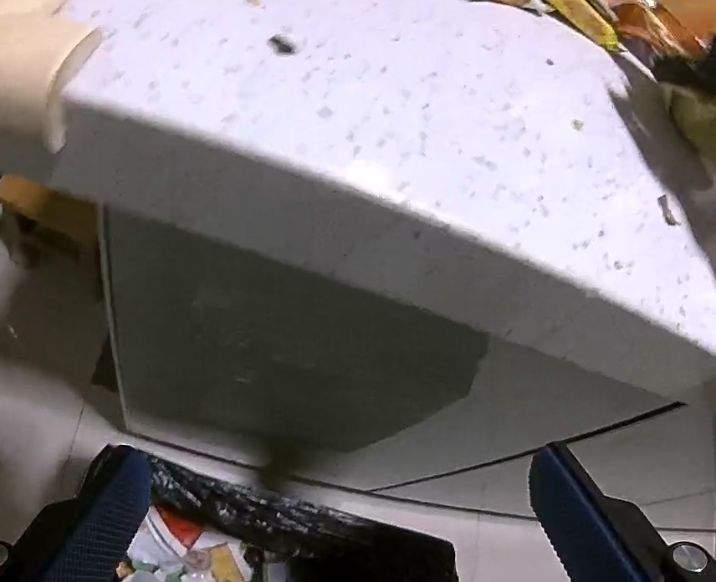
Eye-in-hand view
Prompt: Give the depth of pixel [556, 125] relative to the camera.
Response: Close to 0.200 metres.

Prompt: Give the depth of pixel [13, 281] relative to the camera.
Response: Close to 0.791 metres.

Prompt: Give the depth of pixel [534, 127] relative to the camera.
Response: Close to 0.191 metres.

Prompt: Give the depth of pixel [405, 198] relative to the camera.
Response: Close to 0.146 metres.

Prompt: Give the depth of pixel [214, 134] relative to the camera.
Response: Close to 0.130 metres.

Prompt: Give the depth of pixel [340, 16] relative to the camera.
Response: Close to 0.175 metres.

